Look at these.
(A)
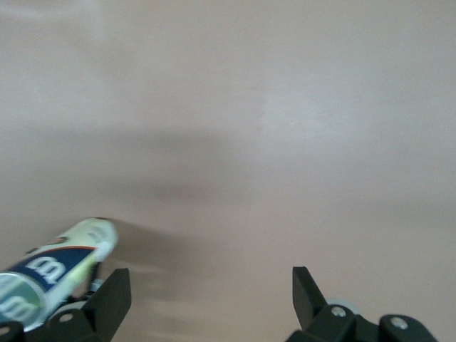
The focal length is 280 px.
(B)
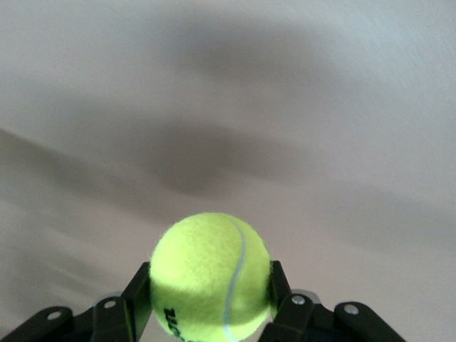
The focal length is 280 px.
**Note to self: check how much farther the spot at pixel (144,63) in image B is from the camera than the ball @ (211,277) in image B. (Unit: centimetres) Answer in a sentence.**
The spot at pixel (144,63) in image B is farther by 13.6 cm.

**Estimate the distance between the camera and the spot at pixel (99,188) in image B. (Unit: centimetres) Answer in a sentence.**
The spot at pixel (99,188) in image B sits about 33.1 cm away.

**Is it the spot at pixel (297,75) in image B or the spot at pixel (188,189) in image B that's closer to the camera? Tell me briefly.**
Looks like the spot at pixel (297,75) in image B.

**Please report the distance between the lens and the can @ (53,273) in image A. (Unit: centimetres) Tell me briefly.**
Approximately 33.5 cm.

